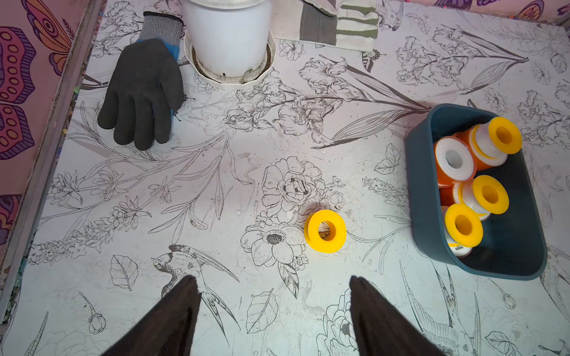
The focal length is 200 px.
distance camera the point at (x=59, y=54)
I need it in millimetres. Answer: 381mm
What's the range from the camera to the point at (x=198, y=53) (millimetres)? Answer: 348mm
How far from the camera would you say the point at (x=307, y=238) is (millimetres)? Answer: 303mm
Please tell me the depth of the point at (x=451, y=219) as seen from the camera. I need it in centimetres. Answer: 29.1cm
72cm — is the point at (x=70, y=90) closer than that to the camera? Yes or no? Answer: Yes
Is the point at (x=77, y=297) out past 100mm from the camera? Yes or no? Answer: Yes
